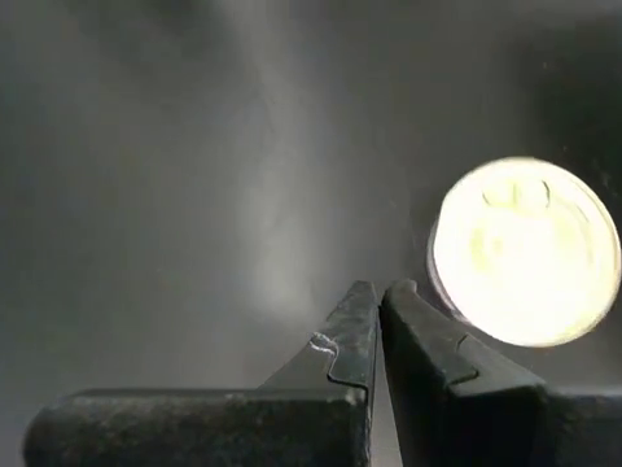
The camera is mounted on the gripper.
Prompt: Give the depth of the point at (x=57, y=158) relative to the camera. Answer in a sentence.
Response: The point at (x=57, y=158) sits about 26.5 cm away.

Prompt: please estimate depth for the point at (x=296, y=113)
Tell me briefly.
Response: Around 25.6 cm.

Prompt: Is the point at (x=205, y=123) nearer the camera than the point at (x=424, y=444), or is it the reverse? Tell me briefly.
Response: The point at (x=424, y=444), by the look of it.

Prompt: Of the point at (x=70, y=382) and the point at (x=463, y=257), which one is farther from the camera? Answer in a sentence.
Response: The point at (x=70, y=382) is further.

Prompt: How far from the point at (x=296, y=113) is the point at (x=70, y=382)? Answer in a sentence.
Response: My estimate is 19.7 cm.

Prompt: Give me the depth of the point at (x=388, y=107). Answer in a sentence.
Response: That's 25.1 cm.

